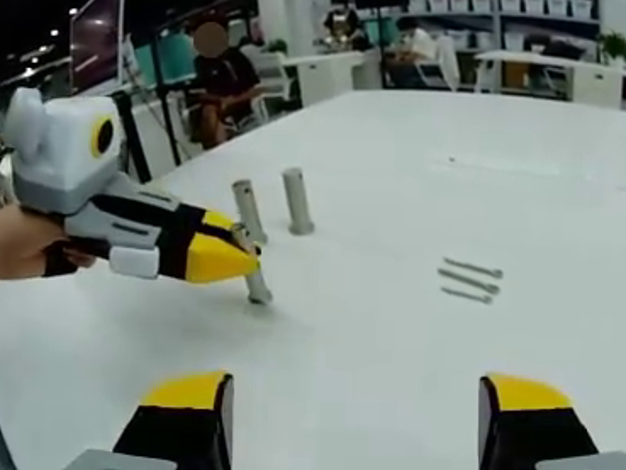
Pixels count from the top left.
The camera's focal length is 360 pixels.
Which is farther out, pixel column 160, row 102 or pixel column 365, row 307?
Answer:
pixel column 160, row 102
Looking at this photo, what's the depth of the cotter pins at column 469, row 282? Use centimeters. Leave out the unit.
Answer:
26
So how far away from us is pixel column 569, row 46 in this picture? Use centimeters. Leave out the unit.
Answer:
253
